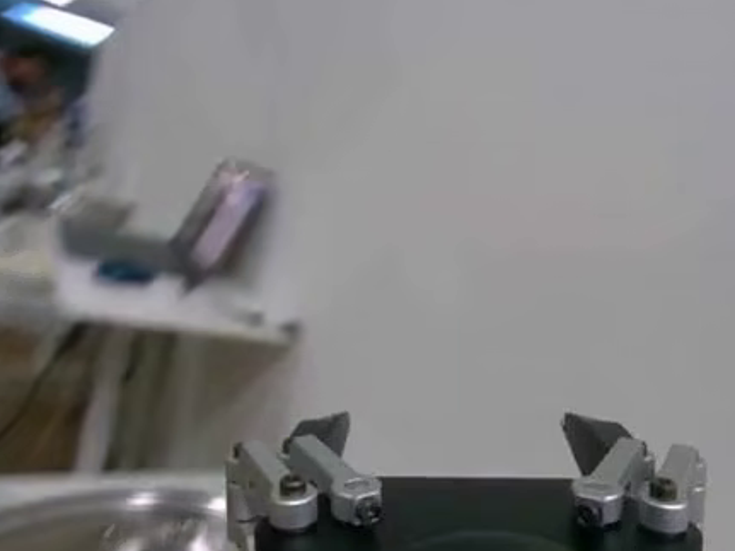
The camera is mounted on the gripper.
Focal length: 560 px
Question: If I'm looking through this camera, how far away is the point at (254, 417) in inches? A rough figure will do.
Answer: About 41 inches from the camera.

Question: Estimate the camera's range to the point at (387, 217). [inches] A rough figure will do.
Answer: The camera is 31 inches from the point at (387, 217).

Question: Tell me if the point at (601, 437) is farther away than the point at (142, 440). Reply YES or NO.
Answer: NO

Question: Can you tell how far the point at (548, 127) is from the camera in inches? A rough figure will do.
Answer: It's about 23 inches away.

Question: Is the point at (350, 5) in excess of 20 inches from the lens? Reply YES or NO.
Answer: YES

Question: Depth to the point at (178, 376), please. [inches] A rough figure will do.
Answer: The depth is 58 inches.

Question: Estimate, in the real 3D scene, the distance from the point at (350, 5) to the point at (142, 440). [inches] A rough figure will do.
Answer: About 49 inches, straight-line.

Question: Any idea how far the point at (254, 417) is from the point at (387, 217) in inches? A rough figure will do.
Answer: roughly 19 inches

